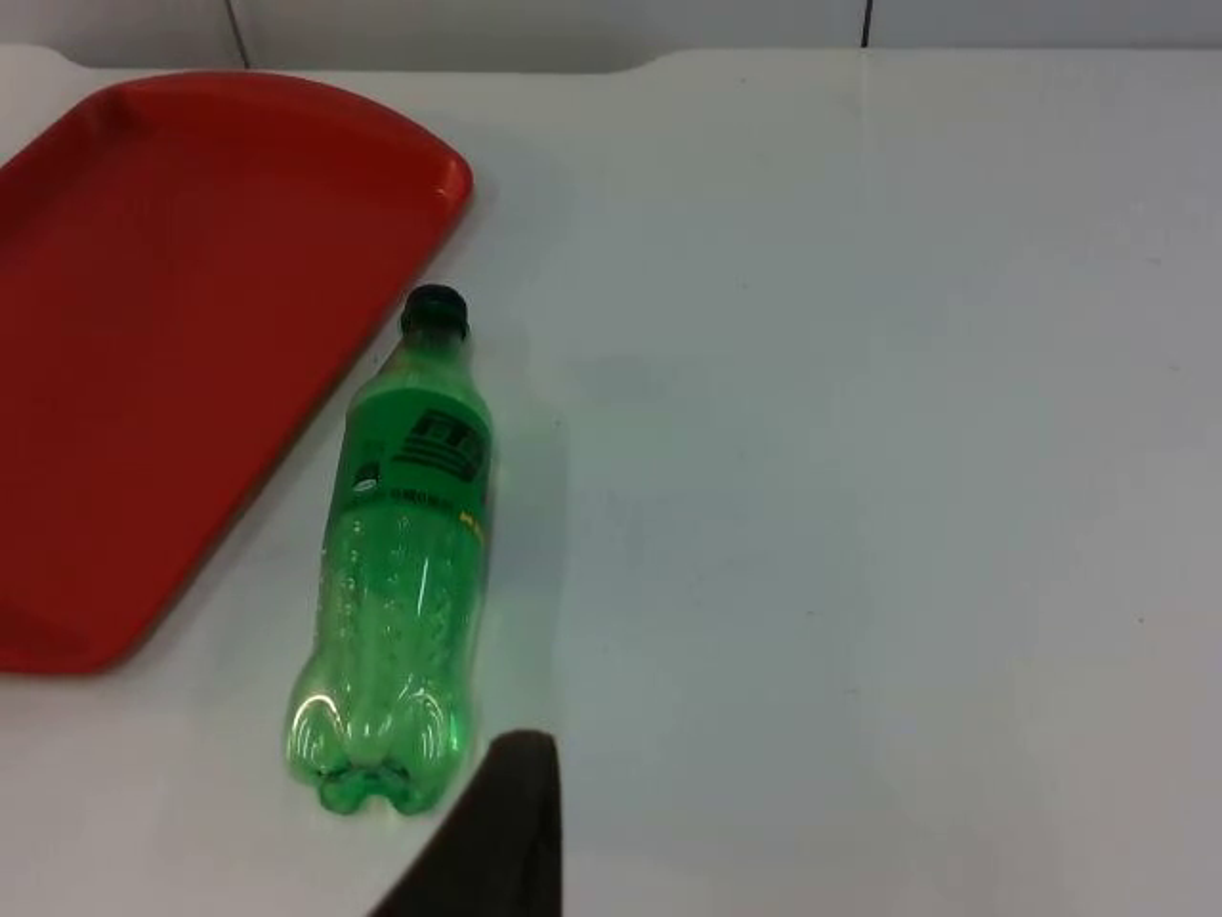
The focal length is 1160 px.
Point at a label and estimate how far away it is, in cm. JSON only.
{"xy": [417, 447], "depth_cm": 44.9}
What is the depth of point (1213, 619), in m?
0.452
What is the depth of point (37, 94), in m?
0.726
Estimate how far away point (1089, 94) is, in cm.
68.2
